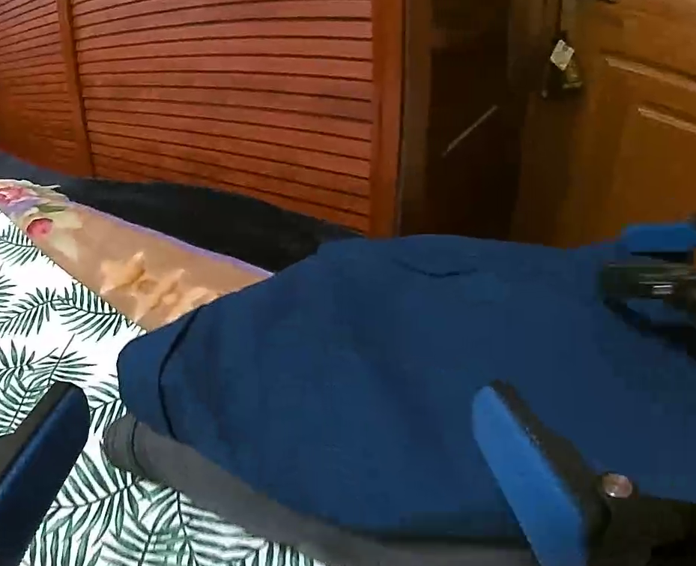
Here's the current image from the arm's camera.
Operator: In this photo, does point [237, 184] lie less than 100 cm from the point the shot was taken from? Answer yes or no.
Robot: Yes.
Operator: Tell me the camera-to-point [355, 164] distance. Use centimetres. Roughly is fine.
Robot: 56 cm.
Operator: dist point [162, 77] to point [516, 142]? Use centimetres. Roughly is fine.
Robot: 74 cm.
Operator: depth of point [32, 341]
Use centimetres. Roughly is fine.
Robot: 41 cm.
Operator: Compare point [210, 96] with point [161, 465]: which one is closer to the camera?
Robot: Point [161, 465].
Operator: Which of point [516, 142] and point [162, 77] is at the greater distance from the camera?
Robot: Point [516, 142].
